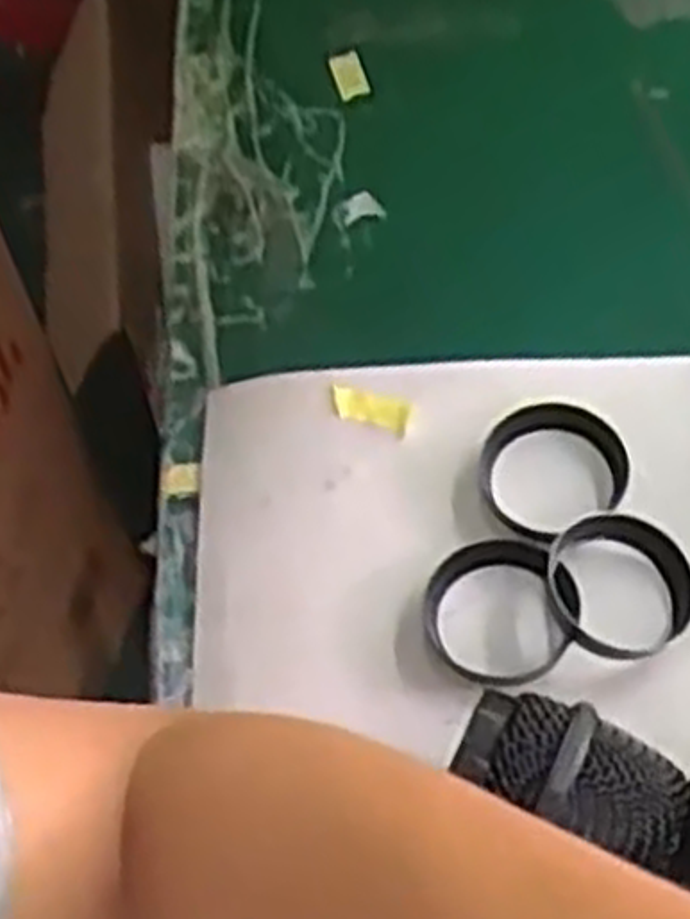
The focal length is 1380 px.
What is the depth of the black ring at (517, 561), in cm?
39.7
